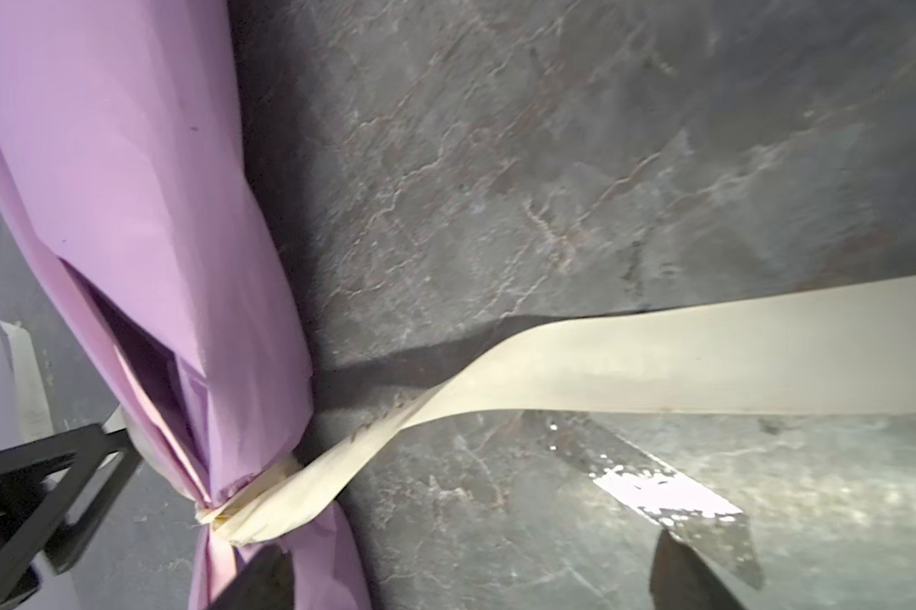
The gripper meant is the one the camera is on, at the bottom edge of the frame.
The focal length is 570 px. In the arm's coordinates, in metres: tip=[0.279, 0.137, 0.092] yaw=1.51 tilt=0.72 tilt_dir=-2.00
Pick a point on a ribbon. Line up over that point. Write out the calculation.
Ribbon: pixel (796, 358)
Where the gripper would land: (653, 393)
Error right in the picture ≈ 0.032 m
Error up in the picture ≈ 0.018 m
Picture right, in the arm's axes = (cos(yaw), sin(yaw)) = (cos(1.51), sin(1.51)) = (0.061, 0.998)
Picture up, in the arm's axes = (-sin(yaw), cos(yaw)) = (-0.998, 0.061)
Move = error right × picture right + error up × picture up = 0.032 × (0.061, 0.998) + 0.018 × (-0.998, 0.061) = (-0.016, 0.033) m
New position = tip + move = (0.279, 0.137) + (-0.016, 0.033) = (0.263, 0.170) m
Length of the move = √((-0.016)² + 0.033²) = 0.037 m
Already lined up (within 0.02 m)? 0.037 ≥ 0.02, so no
